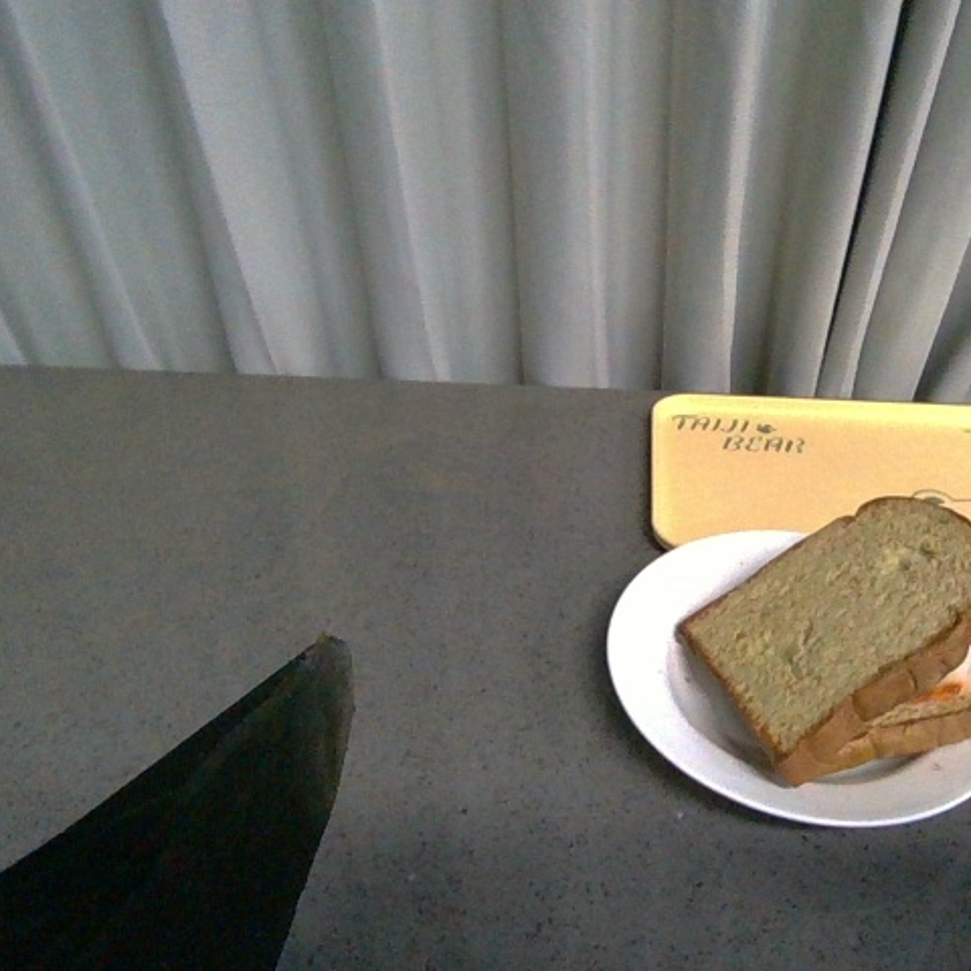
Question: What's the remaining forward stroke to the plate at (660,678)?
Answer: I'd say 22.8 cm.

Question: how about the plate at (660,678), up or down from the tool axis in the gripper cam?
Answer: Go down to aim at the plate at (660,678).

